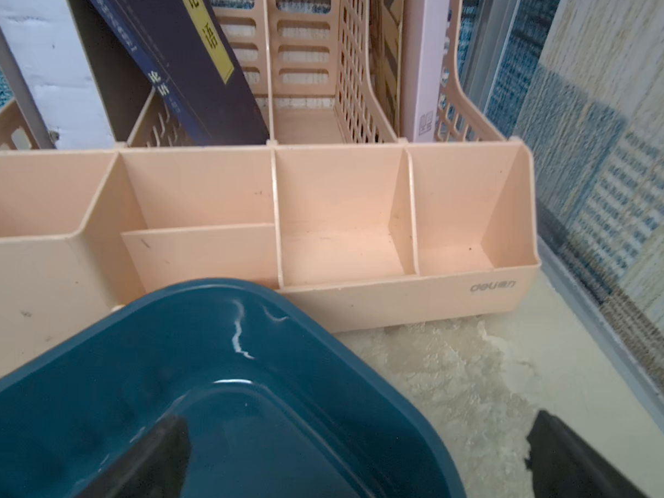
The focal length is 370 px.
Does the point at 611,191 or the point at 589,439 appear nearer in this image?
the point at 589,439

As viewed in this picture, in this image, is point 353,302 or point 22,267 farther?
point 353,302

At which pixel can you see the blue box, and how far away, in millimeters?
(204, 297), 188 millimeters

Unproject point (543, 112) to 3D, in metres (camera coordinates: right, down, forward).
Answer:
(0.200, -0.120, 0.330)

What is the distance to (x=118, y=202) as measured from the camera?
0.659 ft

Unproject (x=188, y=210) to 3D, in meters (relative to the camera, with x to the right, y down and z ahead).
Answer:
(-0.086, -0.022, 0.231)

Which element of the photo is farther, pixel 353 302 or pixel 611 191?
pixel 611 191

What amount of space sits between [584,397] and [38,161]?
1.134 ft

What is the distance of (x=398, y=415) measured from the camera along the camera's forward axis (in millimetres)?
146

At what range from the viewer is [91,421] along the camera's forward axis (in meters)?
0.180

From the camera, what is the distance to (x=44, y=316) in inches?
7.42

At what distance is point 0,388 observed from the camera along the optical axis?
0.146 meters

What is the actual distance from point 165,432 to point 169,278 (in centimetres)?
13.9

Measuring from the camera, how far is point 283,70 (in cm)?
40.8

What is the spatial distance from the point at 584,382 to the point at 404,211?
0.158 meters

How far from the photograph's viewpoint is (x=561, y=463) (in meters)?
0.084

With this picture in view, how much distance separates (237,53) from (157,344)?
0.985 ft

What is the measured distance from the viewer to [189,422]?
0.206 metres
